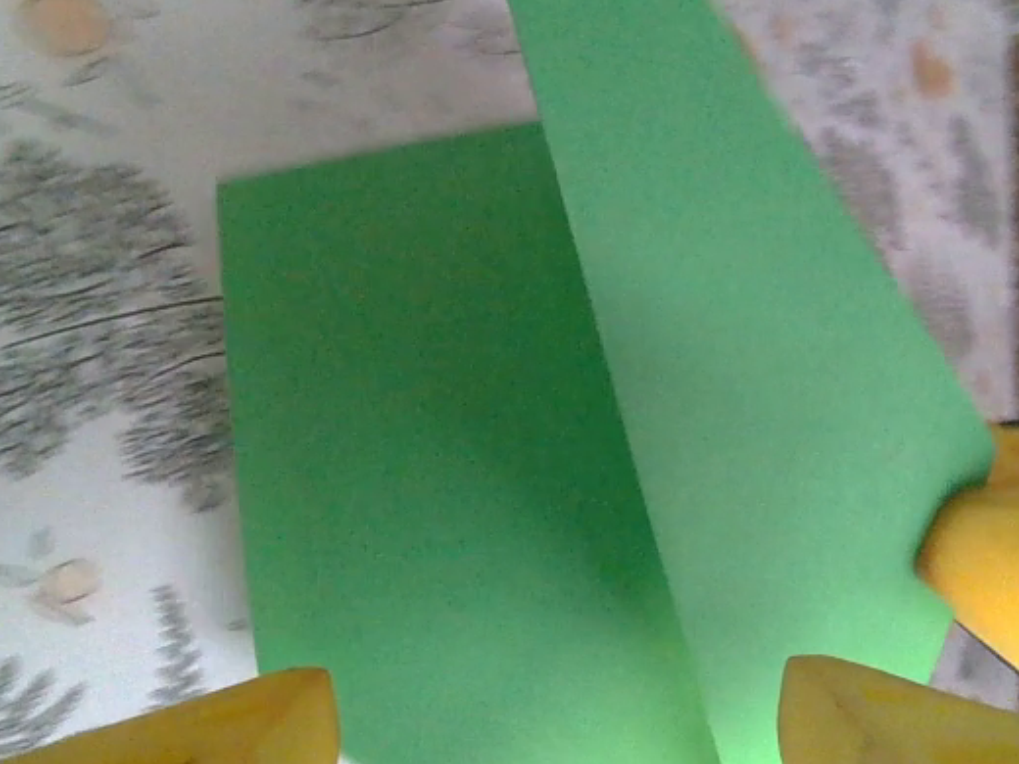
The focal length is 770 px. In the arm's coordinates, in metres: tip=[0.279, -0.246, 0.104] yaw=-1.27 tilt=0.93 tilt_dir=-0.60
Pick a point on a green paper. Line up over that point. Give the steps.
Green paper: pixel (365, 414)
Spot straight below the gripper: (250, 616)
Offset right in the picture ≈ 0.017 m
Offset up in the picture ≈ 0.041 m
Picture right, in the arm's axes = (cos(yaw), sin(yaw)) = (cos(-1.27), sin(-1.27)) = (0.296, -0.955)
Picture up, in the arm's axes = (-sin(yaw), cos(yaw)) = (0.955, 0.296)
Move = offset right · picture right + offset up · picture up = 0.017 · (0.296, -0.955) + 0.041 · (0.955, 0.296) = (0.044, -0.004) m
New position = tip + move = (0.279, -0.246) + (0.044, -0.004) = (0.323, -0.250) m
Length of the move = √(0.044² + (-0.004)²) = 0.044 m
Lined up before the move (within 0.02 m)? 0.044 ≥ 0.02, so no
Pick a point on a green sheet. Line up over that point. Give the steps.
Green sheet: pixel (718, 271)
Spot straight below the gripper: (250, 616)
Offset right in the picture ≈ 0.010 m
Offset up in the picture ≈ 0.051 m
Picture right, in the arm's axes = (cos(yaw), sin(yaw)) = (cos(-1.27), sin(-1.27)) = (0.296, -0.955)
Picture up, in the arm's axes = (-sin(yaw), cos(yaw)) = (0.955, 0.296)
Move = offset right · picture right + offset up · picture up = 0.010 · (0.296, -0.955) + 0.051 · (0.955, 0.296) = (0.052, 0.006) m
New position = tip + move = (0.279, -0.246) + (0.052, 0.006) = (0.331, -0.240) m
Length of the move = √(0.052² + 0.006²) = 0.052 m
Lined up before the move (within 0.02 m)? 0.052 ≥ 0.02, so no
